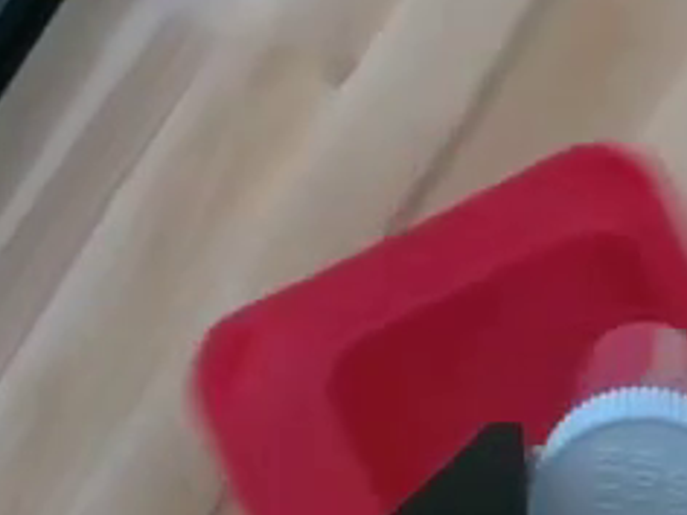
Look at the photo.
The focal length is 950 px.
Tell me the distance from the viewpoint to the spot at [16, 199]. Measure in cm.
33.8cm
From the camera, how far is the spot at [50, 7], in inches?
13.3in
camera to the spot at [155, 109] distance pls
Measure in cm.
32.6cm
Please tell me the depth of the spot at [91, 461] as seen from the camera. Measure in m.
0.323m
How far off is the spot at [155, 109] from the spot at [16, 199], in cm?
5.5cm
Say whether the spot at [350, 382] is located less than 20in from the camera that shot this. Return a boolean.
true
